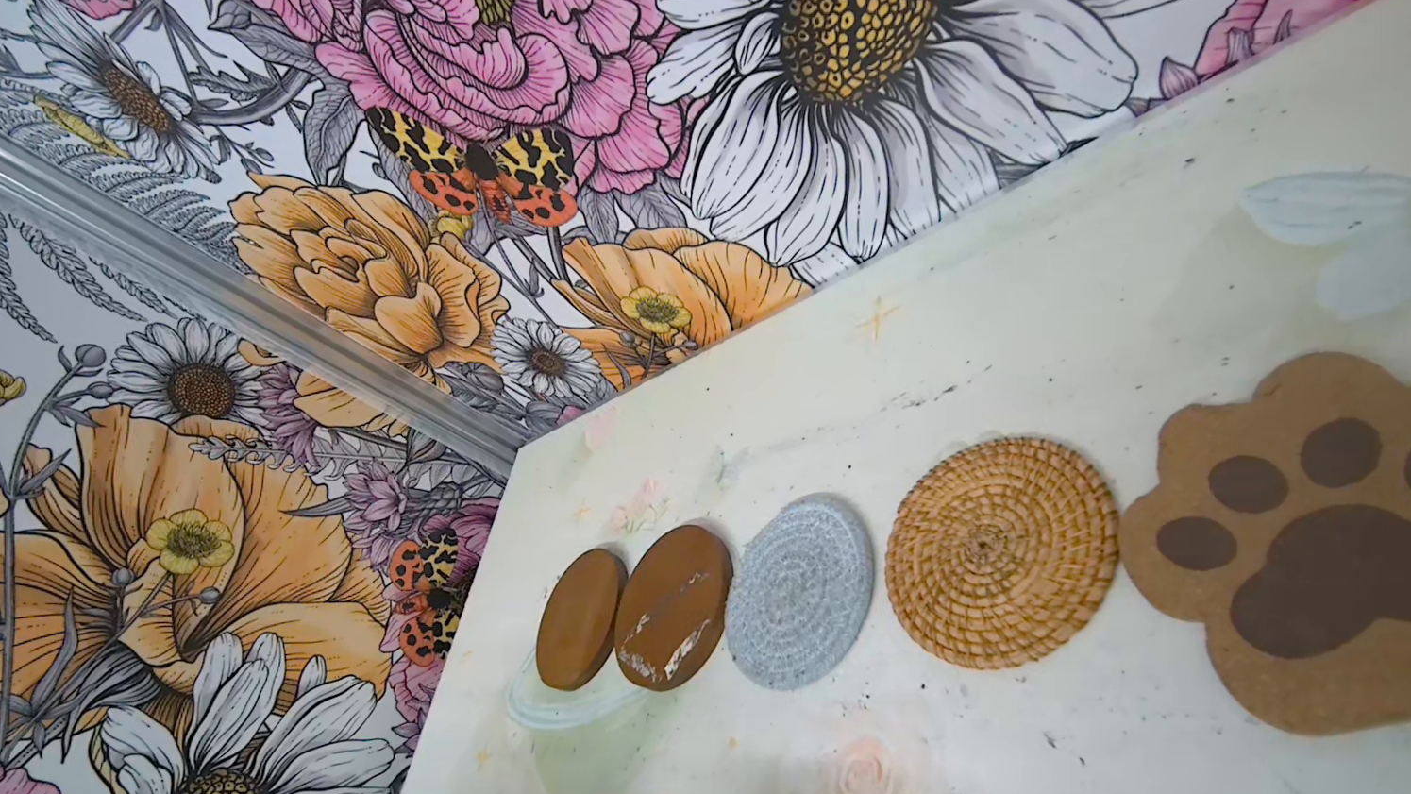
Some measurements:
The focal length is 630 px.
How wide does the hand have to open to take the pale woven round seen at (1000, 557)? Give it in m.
0.104 m
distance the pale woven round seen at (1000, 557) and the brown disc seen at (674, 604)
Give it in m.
0.219 m
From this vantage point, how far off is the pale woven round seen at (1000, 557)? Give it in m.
0.290 m
